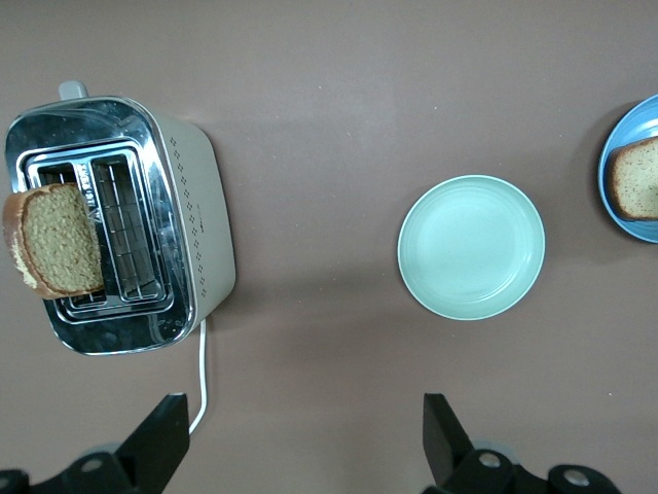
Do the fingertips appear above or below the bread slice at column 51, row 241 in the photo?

The fingertips appear below the bread slice at column 51, row 241 in the photo.

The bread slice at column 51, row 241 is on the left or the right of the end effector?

Left for the bread slice at column 51, row 241.

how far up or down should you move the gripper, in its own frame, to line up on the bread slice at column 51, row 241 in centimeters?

Should be 5.4 centimeters up.

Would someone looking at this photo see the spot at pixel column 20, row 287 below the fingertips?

No.

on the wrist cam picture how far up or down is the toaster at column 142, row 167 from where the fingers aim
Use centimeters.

Target offset 12.2 centimeters up.

